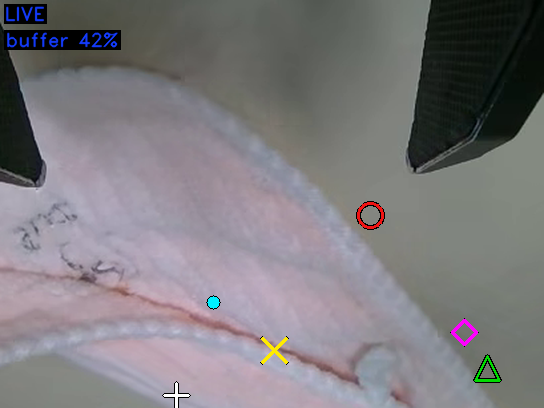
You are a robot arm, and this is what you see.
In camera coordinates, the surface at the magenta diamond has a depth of 22 centimetres.
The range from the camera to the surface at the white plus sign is 25 centimetres.
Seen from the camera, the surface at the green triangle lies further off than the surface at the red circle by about 4 centimetres.
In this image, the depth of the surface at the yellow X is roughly 23 centimetres.
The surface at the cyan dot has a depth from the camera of 23 centimetres.
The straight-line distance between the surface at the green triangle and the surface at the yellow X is 9 centimetres.
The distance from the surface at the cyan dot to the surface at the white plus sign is 6 centimetres.
